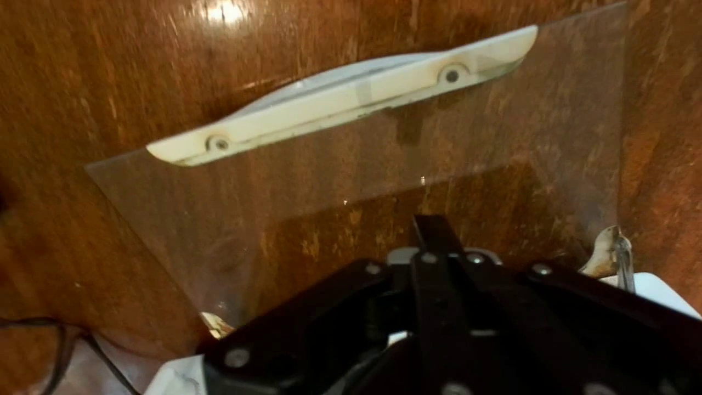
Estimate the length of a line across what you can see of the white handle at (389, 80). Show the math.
Actual size: about 19.3 cm
Endpoints: (149, 151), (536, 38)
Size in the image = sqrt((536 - 149)^2 + (151 - 38)^2) = 403 px
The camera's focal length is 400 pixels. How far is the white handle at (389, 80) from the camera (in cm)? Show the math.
Distance = focal length * actual size / size in the image = 400 * 19.3 / 403 = 19.2 cm
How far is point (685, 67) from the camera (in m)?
0.212
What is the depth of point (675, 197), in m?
0.252
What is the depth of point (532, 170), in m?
0.245
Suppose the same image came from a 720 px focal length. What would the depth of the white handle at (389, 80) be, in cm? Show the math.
Distance = focal length * actual size / size in the image = 720 * 19.3 / 403 = 34.5 cm
